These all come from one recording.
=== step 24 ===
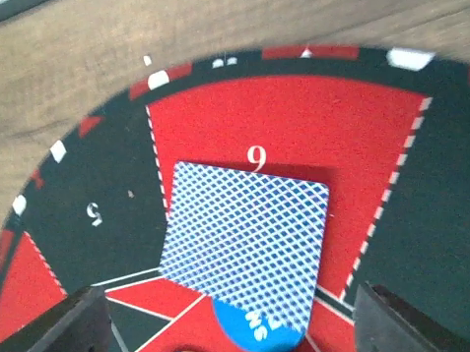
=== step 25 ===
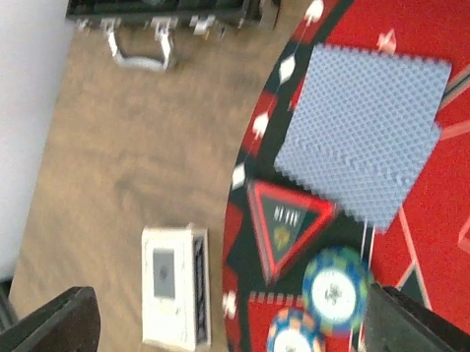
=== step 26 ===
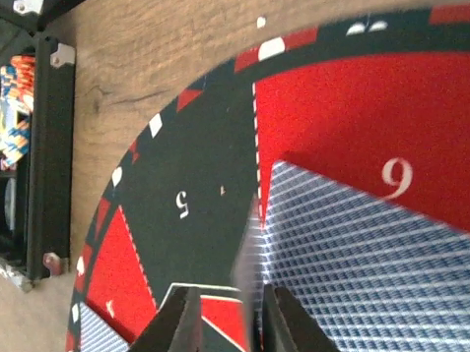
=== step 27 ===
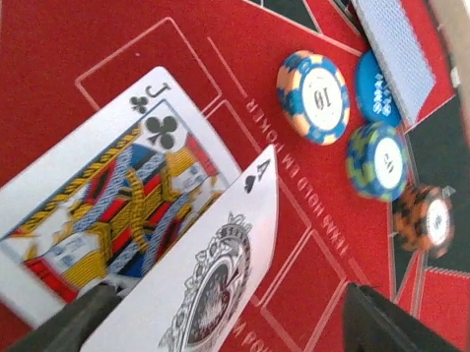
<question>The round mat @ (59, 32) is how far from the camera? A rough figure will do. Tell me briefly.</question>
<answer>11 cm from the camera.</answer>
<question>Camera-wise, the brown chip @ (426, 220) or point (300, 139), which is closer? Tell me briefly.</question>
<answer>That would be point (300, 139).</answer>
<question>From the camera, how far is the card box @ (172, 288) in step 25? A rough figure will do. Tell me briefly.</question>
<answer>30 cm.</answer>
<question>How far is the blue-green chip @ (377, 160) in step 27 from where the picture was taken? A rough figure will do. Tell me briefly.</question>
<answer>Estimated at 20 cm.</answer>
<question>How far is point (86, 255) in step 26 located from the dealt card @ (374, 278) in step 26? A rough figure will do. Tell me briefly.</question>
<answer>~24 cm</answer>
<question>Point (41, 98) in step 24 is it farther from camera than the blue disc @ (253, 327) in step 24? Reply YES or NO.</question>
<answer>YES.</answer>
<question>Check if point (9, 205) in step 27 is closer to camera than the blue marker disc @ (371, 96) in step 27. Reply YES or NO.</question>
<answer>YES.</answer>
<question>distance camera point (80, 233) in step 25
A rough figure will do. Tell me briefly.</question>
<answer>45 cm from the camera.</answer>
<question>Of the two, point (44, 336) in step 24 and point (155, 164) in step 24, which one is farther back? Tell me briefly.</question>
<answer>Point (155, 164) in step 24, by depth.</answer>
